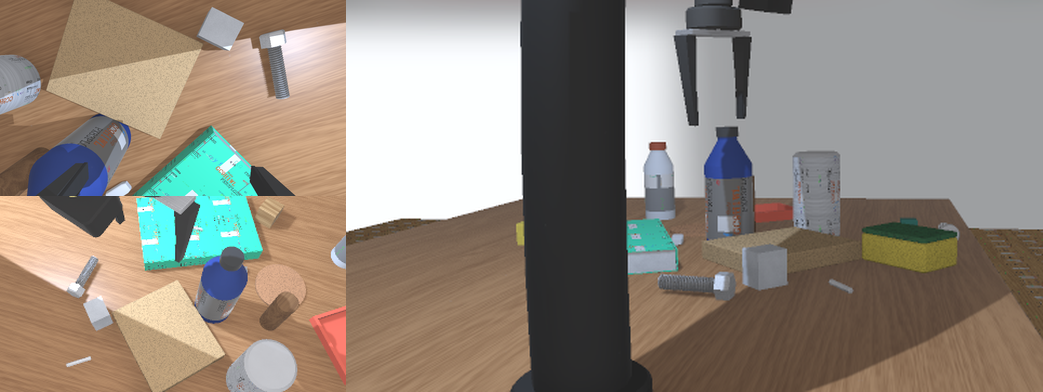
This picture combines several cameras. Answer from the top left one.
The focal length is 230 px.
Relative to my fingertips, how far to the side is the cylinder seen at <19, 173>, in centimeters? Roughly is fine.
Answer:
That's 17 centimeters to the left.
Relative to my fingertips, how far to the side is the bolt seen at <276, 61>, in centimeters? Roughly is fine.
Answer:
That's 12 centimeters to the right.
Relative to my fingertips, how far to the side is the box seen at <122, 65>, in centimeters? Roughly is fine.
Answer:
That's 6 centimeters to the left.
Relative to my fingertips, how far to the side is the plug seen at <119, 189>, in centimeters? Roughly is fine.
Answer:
That's 7 centimeters to the left.
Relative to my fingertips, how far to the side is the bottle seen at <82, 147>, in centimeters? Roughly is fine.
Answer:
That's 8 centimeters to the left.
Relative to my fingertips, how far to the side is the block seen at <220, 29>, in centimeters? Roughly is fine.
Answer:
That's 5 centimeters to the right.
